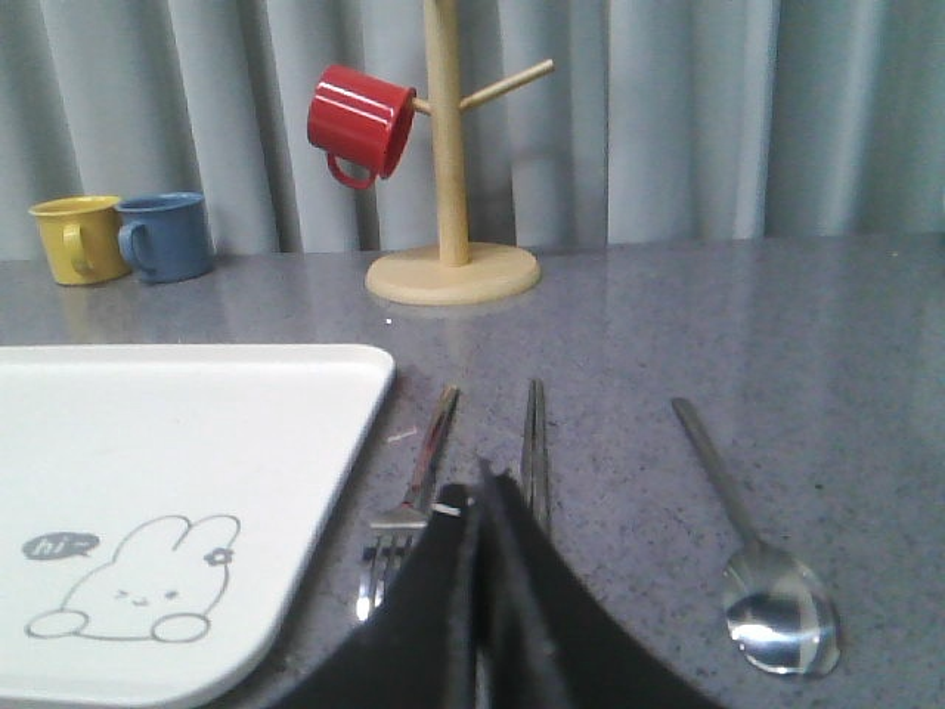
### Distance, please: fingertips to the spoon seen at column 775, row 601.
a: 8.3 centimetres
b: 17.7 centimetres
b

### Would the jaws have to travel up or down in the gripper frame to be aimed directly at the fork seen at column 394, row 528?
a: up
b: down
b

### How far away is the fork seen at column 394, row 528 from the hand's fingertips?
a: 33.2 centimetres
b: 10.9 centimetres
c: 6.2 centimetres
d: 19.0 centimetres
d

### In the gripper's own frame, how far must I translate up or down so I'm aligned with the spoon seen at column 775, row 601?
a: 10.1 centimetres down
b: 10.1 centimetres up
a

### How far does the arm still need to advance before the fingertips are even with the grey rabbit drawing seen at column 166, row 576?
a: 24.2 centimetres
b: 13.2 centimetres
b

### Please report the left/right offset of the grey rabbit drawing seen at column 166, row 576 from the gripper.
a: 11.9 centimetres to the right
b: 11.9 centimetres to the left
b

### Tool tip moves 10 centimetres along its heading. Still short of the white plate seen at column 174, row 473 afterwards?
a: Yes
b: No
a

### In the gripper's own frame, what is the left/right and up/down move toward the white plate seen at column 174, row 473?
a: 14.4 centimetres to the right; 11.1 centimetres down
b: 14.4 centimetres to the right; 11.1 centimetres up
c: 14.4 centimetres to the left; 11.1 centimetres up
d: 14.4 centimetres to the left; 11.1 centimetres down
d

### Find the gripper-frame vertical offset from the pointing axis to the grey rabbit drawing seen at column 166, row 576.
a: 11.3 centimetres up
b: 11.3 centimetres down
b

